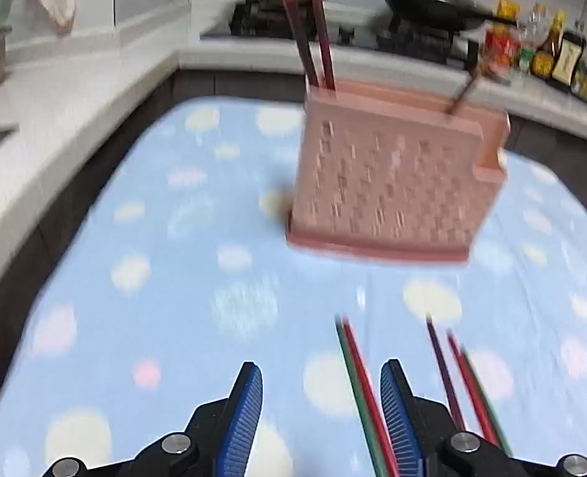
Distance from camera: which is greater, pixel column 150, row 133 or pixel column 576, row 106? Pixel column 576, row 106.
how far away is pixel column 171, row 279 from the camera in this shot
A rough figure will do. Roughly 30 centimeters.
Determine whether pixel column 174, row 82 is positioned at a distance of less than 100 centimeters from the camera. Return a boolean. True
